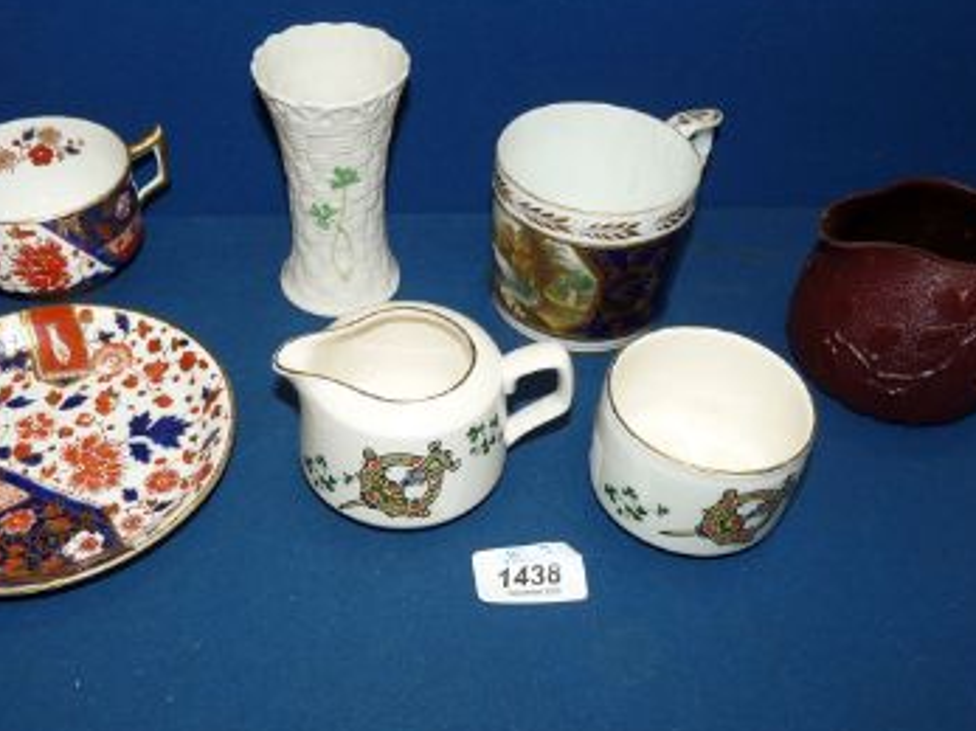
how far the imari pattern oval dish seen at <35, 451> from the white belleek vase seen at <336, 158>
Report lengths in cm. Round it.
around 16 cm

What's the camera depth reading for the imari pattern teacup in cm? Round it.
around 65 cm

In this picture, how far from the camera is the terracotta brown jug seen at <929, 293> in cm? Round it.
around 56 cm

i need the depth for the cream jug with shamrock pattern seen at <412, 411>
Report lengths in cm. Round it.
around 52 cm

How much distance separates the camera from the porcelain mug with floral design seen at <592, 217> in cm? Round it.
around 58 cm

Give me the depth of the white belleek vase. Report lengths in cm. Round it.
around 59 cm

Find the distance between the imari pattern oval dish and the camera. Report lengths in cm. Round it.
around 59 cm

